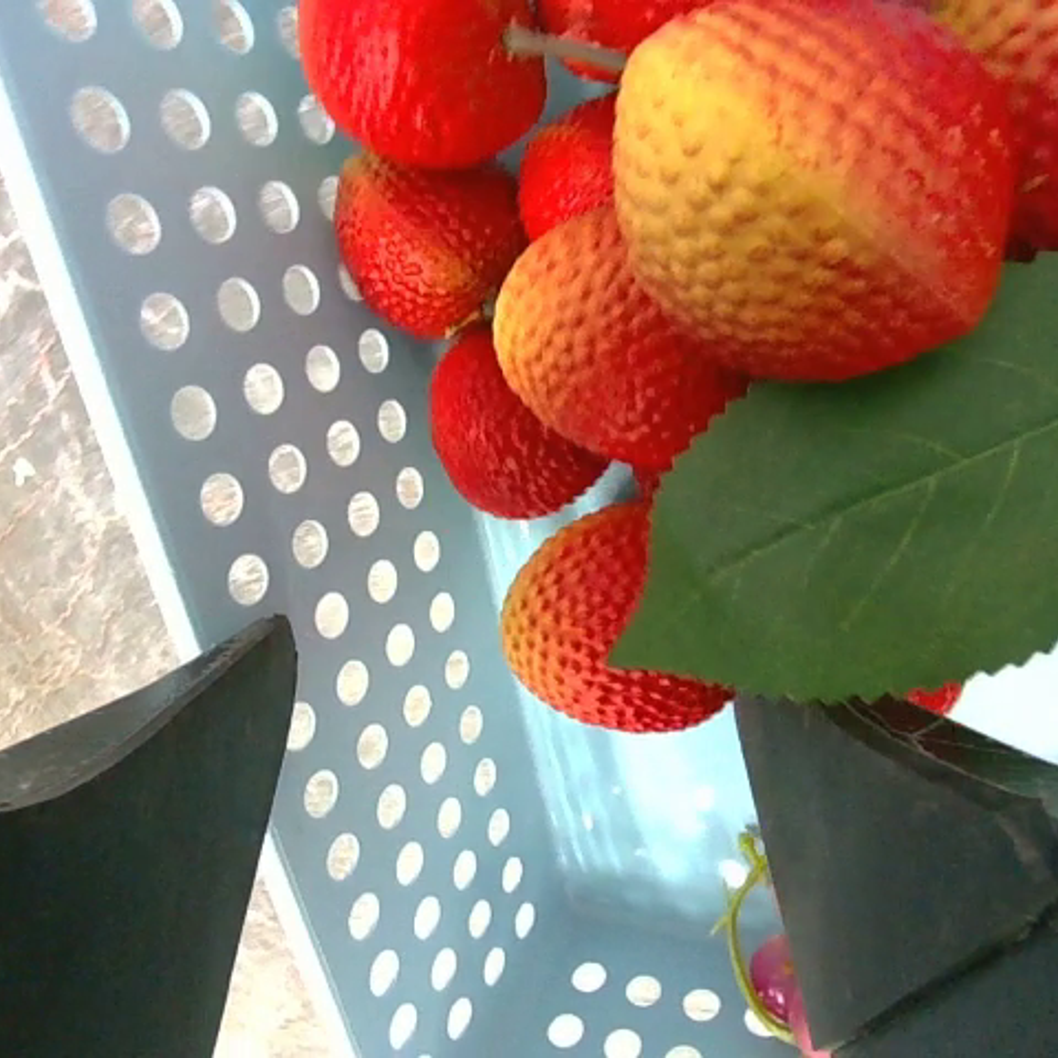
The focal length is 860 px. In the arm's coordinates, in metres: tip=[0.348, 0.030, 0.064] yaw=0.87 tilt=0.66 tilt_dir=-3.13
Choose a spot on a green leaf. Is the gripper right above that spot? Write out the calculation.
Green leaf: at (895, 530)
Where the gripper would land: (610, 531)
Gap right in the image: about 0.058 m
Gap up in the image: about 0.043 m
Image right, in the arm's axes = (cos(yaw), sin(yaw)) = (cos(0.87), sin(0.87)) = (0.645, 0.764)
Image up, in the arm's axes = (-sin(yaw), cos(yaw)) = (-0.764, 0.645)
Move = gap right * image right + gap up * image up = 0.058 * (0.645, 0.764) + 0.043 * (-0.764, 0.645) = (0.005, 0.072) m
Target = tip + move = (0.348, 0.030) + (0.005, 0.072) = (0.353, 0.102) m
Distance to move = sqrt(0.005^2 + 0.072^2) = 0.072 m
Lined up (within 0.02 m)? 0.072 >= 0.02, so no
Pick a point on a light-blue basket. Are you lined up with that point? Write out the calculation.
Light-blue basket: at (503, 876)
Where the gripper would land: (610, 531)
Gap right in the image: about -0.015 m
Gap up in the image: about -0.089 m
Image right, in the arm's axes = (cos(yaw), sin(yaw)) = (cos(0.87), sin(0.87)) = (0.645, 0.764)
Image up, in the arm's axes = (-sin(yaw), cos(yaw)) = (-0.764, 0.645)
Move = gap right * image right + gap up * image up = -0.015 * (0.645, 0.764) + (-0.089) * (-0.764, 0.645) = (0.058, -0.069) m
Target = tip + move = (0.348, 0.030) + (0.058, -0.069) = (0.406, -0.039) m
Distance to move = sqrt(0.058^2 + (-0.069)^2) = 0.090 m
Lined up (within 0.02 m)? 0.090 >= 0.02, so no
